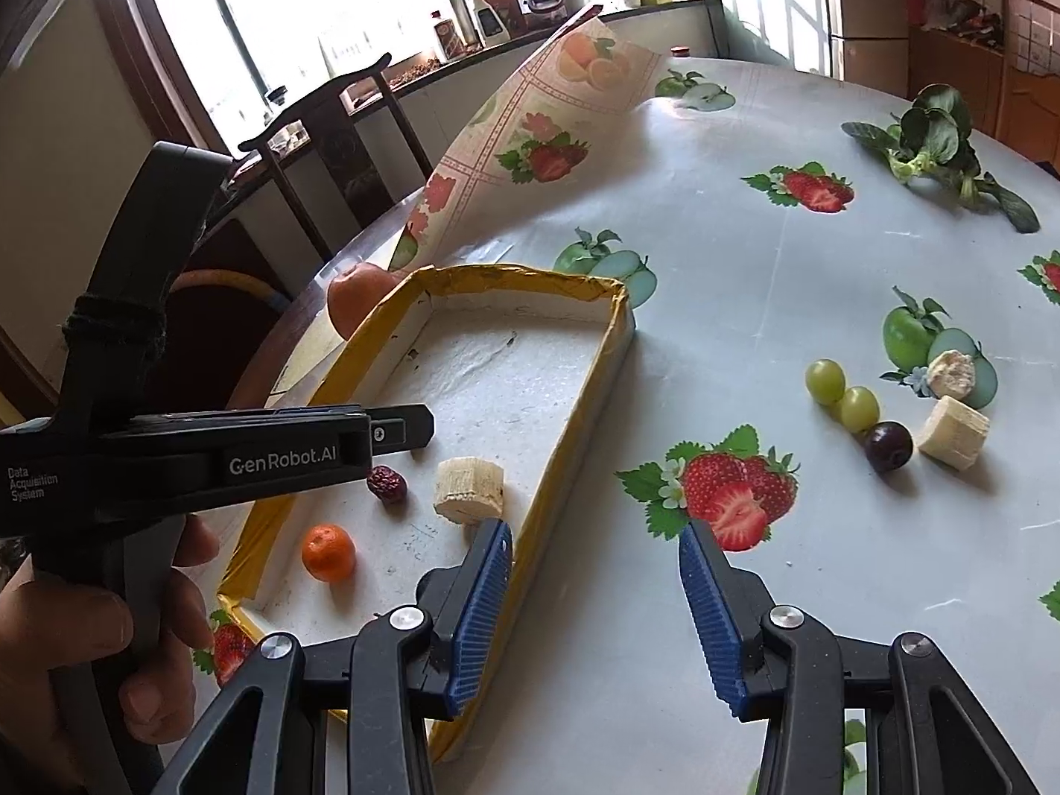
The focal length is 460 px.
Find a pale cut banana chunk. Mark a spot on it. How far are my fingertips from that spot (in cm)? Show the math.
Where the fingertips would meet: pixel (596, 539), depth ≈ 12.9 cm
Pale cut banana chunk: pixel (466, 483), depth ≈ 22.7 cm
Forward = object depth − fingertip depth = 22.7 − 12.9 = 9.8 cm
Right of the fingertips ≈ -6.5 cm
Down from the fingertips ≈ -0.1 cm
Distance = √(forward² + right² + down²) = √(9.8² + (-6.5)² + (-0.1)²) = 11.8 cm
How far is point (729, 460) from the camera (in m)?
0.241
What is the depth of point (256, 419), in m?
0.088
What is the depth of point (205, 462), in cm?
7.3
